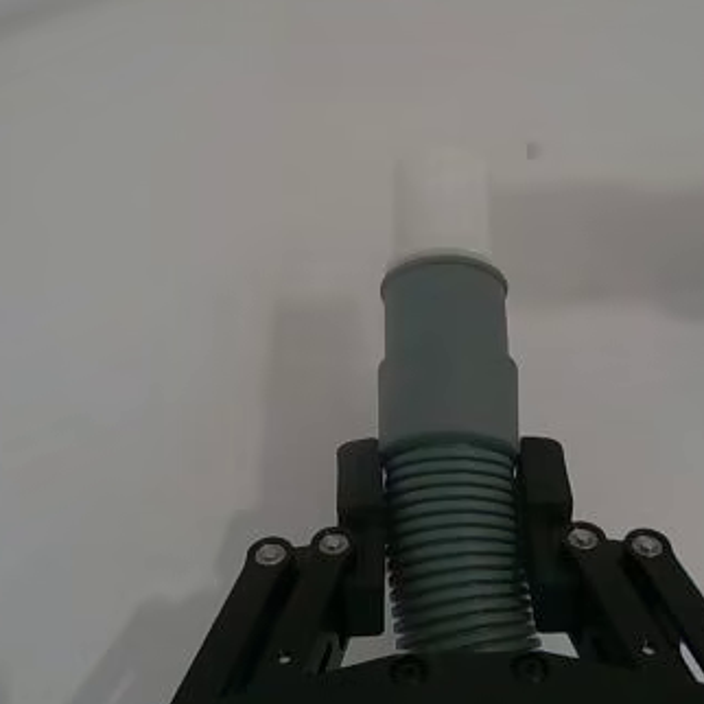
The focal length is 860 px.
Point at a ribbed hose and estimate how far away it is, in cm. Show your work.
Location: (453, 549)
Opposite edges: (390, 554), (516, 542)
Size in the image = √((516 − 390)² + (554 − 542)²) = 127 px
True size ≈ 2.1 cm
Depth = focal length × true size ÷ size in the image = 860 × 2.1 ÷ 127 = 14.2 cm
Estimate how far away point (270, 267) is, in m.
0.188
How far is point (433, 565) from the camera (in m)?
0.140
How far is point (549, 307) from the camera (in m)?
0.186
